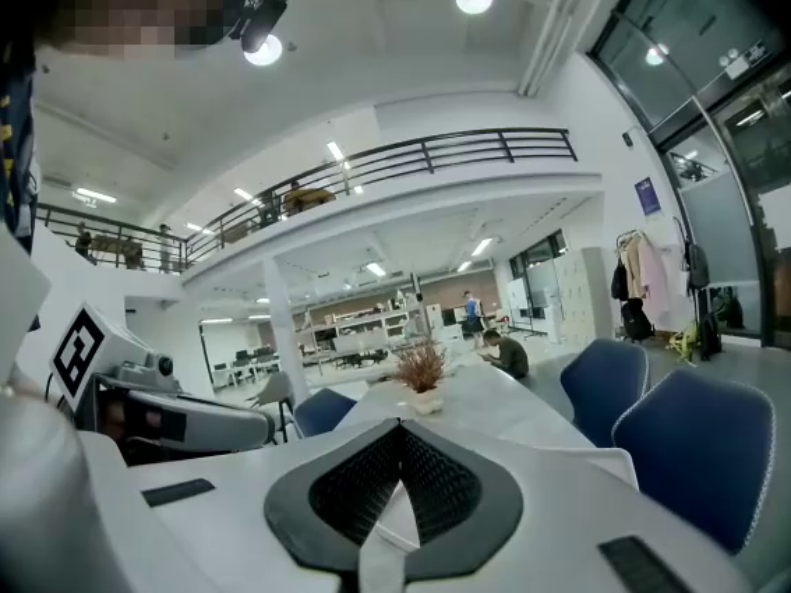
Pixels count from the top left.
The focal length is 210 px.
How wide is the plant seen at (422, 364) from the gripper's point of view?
Maybe 14.2 cm.

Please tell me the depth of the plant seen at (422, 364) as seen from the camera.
Somewhere near 64.1 cm.

